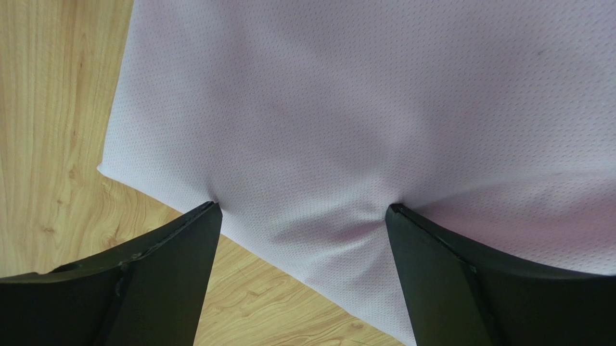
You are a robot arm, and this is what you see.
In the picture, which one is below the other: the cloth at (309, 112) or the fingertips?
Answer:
the fingertips
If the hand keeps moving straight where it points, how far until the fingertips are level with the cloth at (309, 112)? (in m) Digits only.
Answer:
0.023
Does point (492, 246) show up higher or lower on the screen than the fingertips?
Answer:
lower
